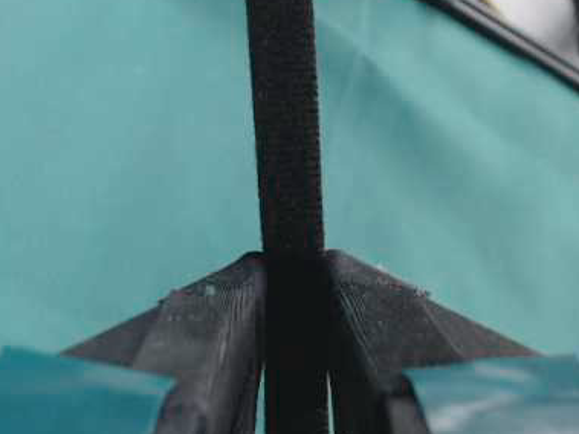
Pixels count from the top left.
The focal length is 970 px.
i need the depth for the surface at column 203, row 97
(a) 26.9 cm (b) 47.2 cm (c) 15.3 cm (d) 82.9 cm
b
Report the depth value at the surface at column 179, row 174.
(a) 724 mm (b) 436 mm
b
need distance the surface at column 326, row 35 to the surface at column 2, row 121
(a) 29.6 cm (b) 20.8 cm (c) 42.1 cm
b
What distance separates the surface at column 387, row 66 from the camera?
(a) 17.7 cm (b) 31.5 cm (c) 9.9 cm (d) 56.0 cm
d
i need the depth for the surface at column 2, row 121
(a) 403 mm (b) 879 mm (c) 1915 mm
a
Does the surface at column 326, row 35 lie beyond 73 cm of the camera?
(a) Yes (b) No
b
